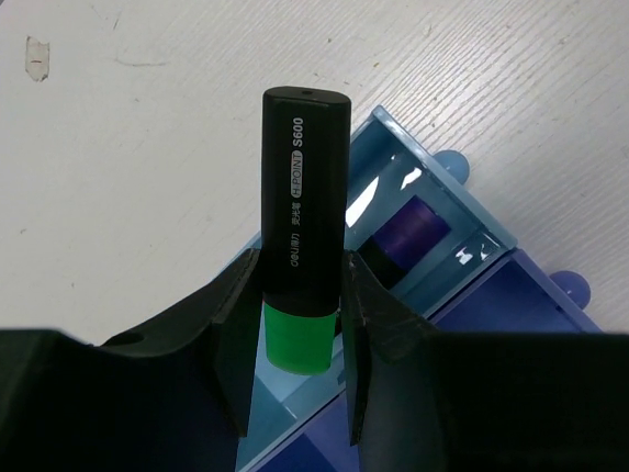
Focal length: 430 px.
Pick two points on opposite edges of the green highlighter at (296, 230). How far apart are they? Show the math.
Actual span ≈ 2.5 cm
Edges: (261, 230), (342, 231)
Span in pixels = √((342 − 261)² + (231 − 230)²) = 81 px
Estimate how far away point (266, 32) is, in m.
0.257
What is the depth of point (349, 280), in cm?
11.6
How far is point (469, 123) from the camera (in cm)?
23.0
